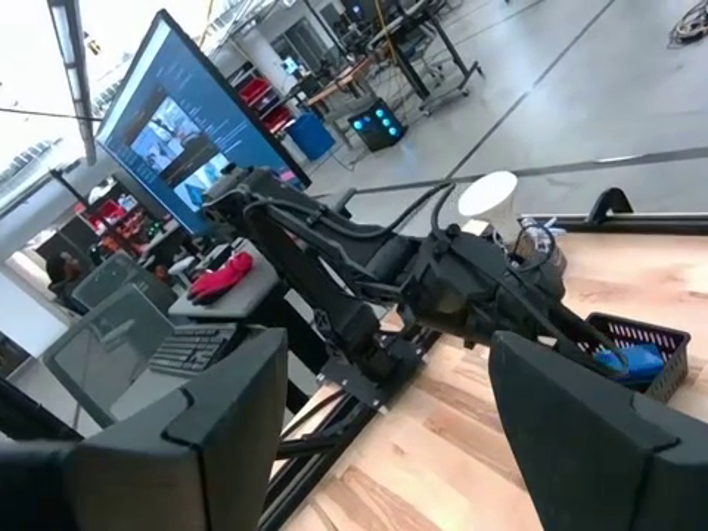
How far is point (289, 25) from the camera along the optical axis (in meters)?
5.251

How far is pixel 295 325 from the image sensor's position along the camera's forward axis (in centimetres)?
112.0

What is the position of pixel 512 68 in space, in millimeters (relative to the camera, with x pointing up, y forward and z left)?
(1953, 4772, -1569)

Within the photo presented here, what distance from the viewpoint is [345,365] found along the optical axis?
865mm

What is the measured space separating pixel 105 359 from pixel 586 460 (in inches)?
78.67

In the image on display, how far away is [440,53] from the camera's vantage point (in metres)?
5.678

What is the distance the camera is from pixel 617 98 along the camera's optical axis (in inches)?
123.43

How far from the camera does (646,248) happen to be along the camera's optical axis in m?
0.670

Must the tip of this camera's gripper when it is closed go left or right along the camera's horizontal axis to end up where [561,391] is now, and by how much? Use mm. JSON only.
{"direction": "right", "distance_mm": 25}

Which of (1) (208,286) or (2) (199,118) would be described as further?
(1) (208,286)

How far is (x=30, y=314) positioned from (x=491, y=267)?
17.794 ft

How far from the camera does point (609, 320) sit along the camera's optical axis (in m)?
0.553

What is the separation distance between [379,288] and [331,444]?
0.353 m

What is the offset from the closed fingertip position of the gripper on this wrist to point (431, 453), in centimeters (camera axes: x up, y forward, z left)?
(-23.0, 52.6, -9.4)

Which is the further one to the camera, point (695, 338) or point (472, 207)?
point (472, 207)

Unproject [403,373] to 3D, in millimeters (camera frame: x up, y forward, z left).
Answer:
(-174, 771, -79)

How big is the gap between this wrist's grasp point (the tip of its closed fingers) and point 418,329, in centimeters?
73.9

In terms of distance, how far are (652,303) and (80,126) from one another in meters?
4.959

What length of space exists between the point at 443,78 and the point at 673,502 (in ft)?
19.397

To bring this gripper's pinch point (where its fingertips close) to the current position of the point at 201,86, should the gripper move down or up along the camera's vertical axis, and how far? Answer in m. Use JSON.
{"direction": "up", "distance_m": 0.380}

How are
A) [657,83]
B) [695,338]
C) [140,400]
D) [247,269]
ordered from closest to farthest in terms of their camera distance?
[695,338]
[247,269]
[140,400]
[657,83]

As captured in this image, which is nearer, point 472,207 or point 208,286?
point 472,207

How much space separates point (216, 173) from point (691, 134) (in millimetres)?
2372

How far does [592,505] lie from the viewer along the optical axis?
0.230ft

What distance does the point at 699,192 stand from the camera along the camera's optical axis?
2.070m

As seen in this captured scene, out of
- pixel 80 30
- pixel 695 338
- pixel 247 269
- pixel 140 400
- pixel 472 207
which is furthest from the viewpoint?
pixel 80 30

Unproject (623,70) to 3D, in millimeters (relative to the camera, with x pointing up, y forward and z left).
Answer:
(1376, 3388, -1893)
